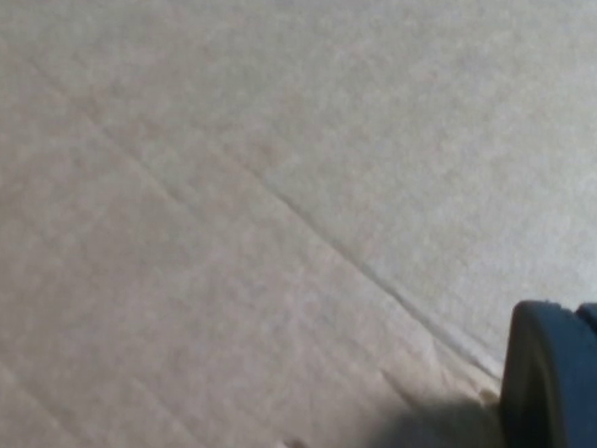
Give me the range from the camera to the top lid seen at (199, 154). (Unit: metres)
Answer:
Close to 0.138 m.
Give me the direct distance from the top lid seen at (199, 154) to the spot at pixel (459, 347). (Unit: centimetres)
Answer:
Approximately 5.8 cm.
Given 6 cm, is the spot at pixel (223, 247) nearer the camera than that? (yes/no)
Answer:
no
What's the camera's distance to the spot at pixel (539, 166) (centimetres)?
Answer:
Around 15.9 cm.
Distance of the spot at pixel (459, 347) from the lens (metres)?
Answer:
Estimated at 0.128 m.
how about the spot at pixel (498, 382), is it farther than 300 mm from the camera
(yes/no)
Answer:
no
